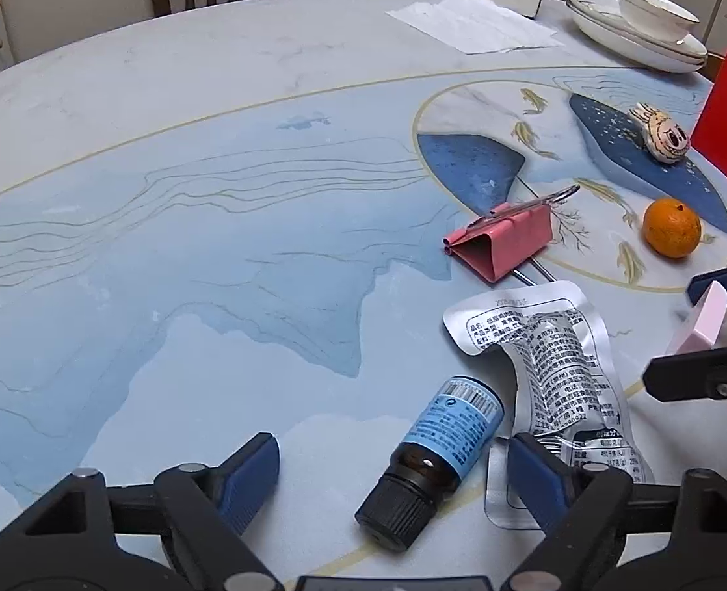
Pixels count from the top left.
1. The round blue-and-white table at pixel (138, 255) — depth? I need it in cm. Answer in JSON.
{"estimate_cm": 22.8}
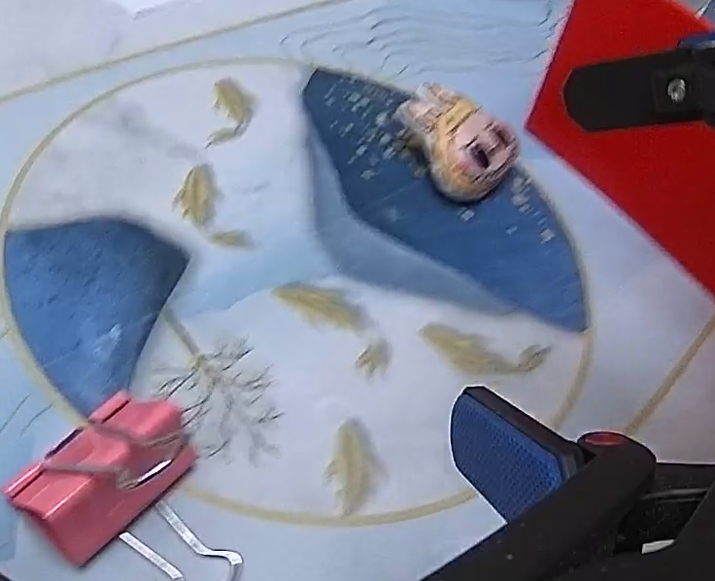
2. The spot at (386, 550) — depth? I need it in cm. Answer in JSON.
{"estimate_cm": 21.7}
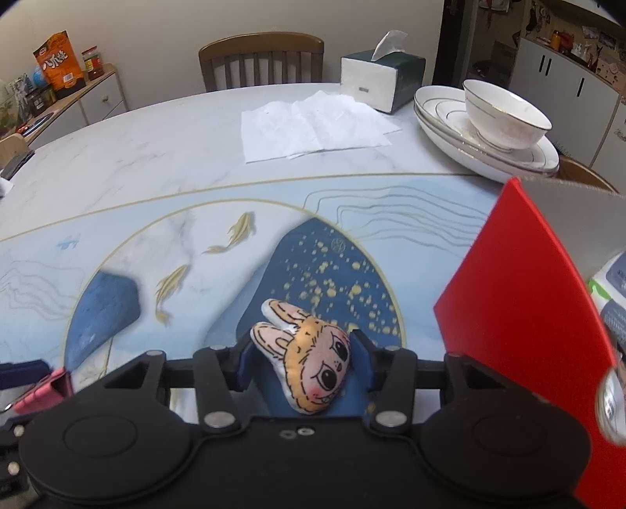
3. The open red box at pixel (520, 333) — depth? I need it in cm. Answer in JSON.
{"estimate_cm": 9.6}
